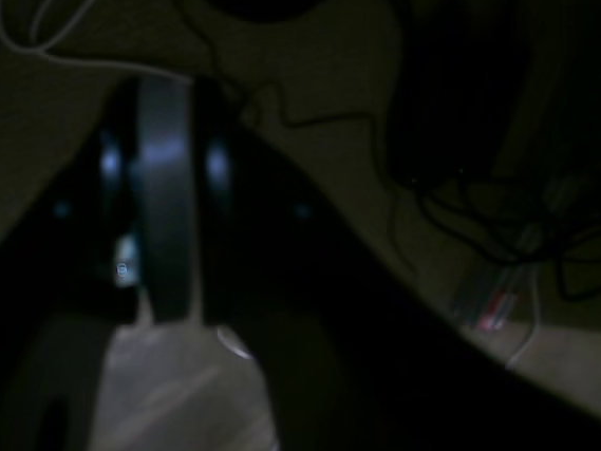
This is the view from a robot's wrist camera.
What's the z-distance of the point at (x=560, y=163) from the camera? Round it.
About 0.74 m.
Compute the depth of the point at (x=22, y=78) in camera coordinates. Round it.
Depth: 0.44 m.
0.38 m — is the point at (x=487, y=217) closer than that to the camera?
no
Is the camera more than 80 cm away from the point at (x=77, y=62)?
no
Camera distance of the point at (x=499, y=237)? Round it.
Somewhere near 0.76 m.
